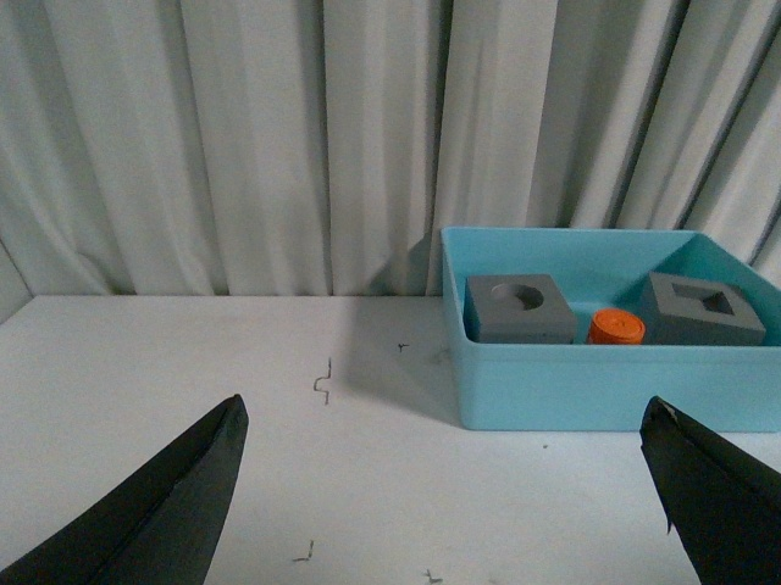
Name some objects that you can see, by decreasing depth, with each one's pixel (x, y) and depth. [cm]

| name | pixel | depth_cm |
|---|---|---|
| gray block with hole | [525, 308] | 47.3 |
| gray block with hole | [675, 310] | 46.6 |
| orange cylinder | [608, 326] | 46.1 |

